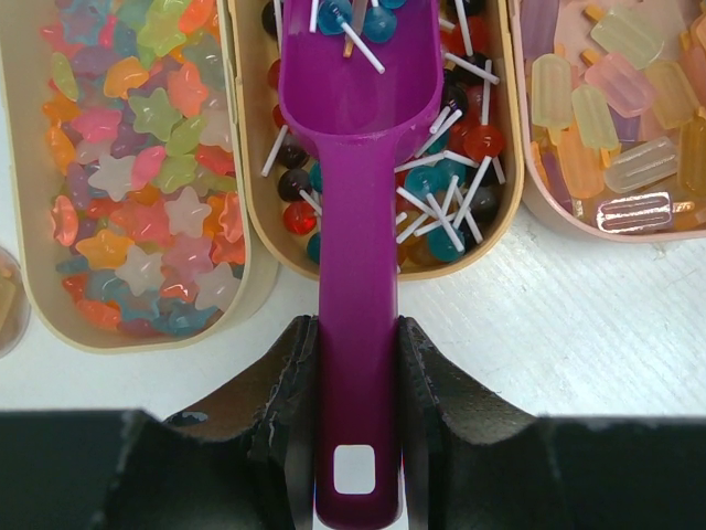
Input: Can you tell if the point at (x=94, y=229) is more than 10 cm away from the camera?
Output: Yep
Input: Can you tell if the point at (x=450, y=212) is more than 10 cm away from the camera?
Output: Yep
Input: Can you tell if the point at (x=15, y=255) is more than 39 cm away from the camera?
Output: Nope
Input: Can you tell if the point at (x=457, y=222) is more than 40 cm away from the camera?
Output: Nope
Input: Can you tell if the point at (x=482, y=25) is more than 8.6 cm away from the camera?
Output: Yep
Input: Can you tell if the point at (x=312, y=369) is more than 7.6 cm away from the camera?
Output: Yep
